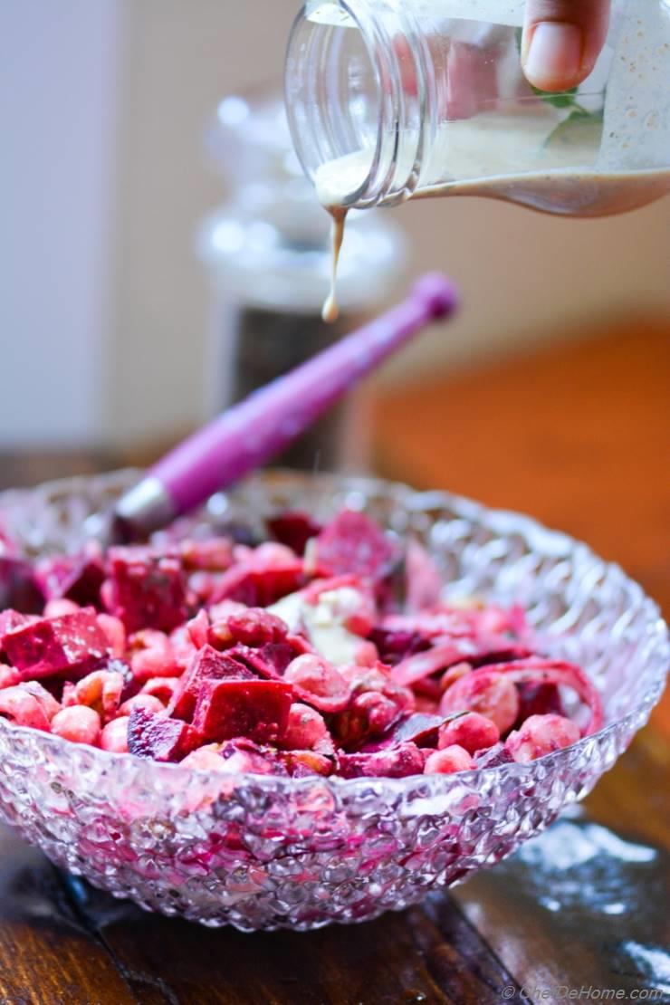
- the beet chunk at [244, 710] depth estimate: 35 cm
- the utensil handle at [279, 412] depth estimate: 48 cm
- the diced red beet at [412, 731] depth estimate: 37 cm
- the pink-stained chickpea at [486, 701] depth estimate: 39 cm
